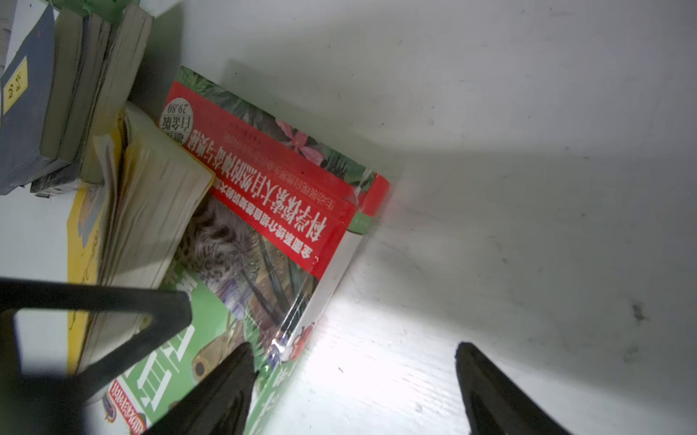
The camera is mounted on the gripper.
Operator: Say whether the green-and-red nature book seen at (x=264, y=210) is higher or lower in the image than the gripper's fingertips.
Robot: In the image, the green-and-red nature book seen at (x=264, y=210) appears higher than the gripper's fingertips.
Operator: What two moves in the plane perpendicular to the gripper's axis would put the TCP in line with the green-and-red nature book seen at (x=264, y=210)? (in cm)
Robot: The in-plane displacement from the gripper axis to the green-and-red nature book seen at (x=264, y=210) amounts to 5.4 centimeters left and 2.4 centimeters up.
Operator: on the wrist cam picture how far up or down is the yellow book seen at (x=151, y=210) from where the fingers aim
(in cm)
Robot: In the tool frame, the up-or-down offset from the tool line to the yellow book seen at (x=151, y=210) is 2.6 centimeters up.
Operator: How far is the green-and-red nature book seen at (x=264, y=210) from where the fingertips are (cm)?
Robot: The green-and-red nature book seen at (x=264, y=210) sits 9.3 centimeters from the gripper's fingertips.
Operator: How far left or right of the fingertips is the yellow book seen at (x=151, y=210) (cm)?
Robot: The arm's lateral step to align the jaws with the yellow book seen at (x=151, y=210) is 11.9 centimeters left.
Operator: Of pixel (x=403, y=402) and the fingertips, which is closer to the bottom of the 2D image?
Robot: Pixel (x=403, y=402) is nearer the bottom of the 2D image than the fingertips.
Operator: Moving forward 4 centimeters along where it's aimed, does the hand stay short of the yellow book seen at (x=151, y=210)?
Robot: Yes
